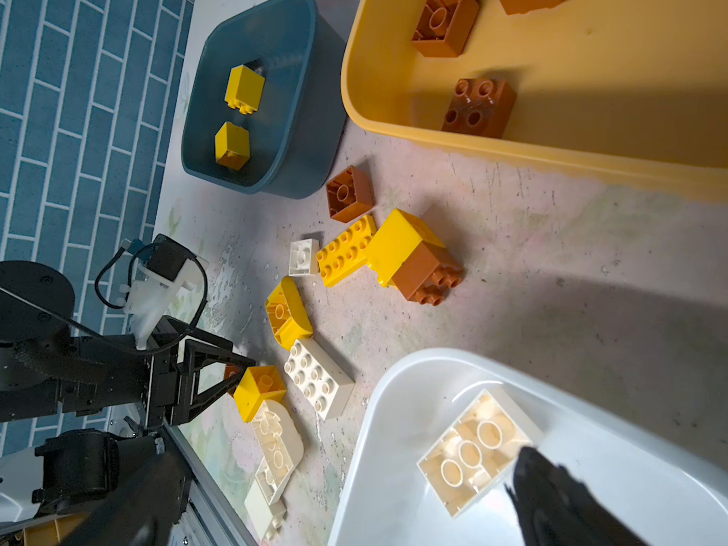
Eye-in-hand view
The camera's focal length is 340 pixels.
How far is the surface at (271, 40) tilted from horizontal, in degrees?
82
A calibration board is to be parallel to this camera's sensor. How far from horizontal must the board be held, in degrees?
41
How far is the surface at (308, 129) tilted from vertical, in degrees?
9
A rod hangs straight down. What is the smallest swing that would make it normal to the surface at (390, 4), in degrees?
82
